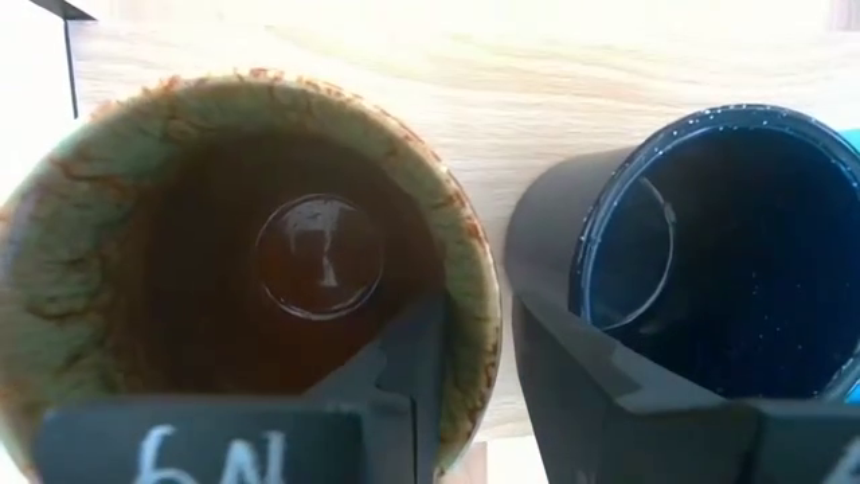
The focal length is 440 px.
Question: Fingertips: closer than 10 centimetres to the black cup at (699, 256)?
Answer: No.

